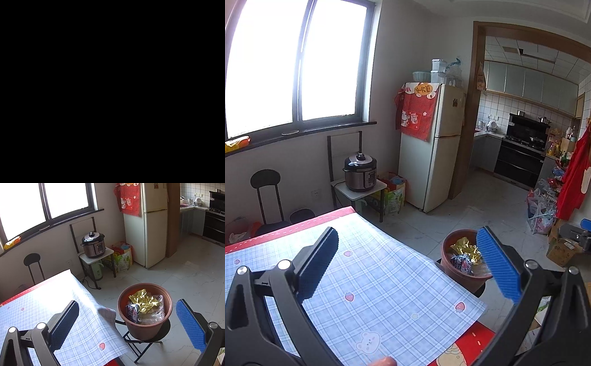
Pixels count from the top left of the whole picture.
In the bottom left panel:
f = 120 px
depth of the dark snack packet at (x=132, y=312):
53.7 cm.
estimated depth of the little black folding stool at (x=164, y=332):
63.8 cm.
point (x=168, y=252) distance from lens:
190.3 cm.
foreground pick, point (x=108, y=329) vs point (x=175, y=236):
Point (x=108, y=329).
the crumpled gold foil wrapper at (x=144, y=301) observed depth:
57.7 cm.
